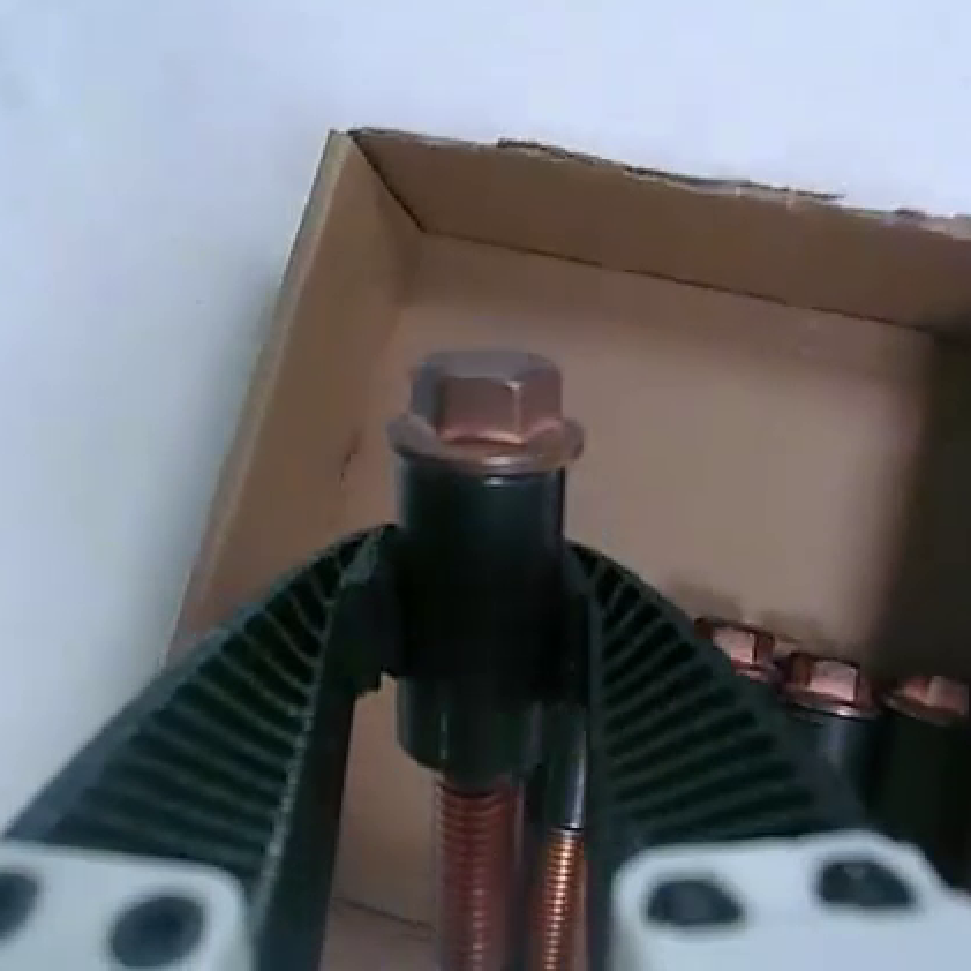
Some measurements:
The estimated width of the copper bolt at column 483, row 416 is 1.8 cm.
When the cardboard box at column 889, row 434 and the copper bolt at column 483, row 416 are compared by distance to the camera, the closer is the copper bolt.
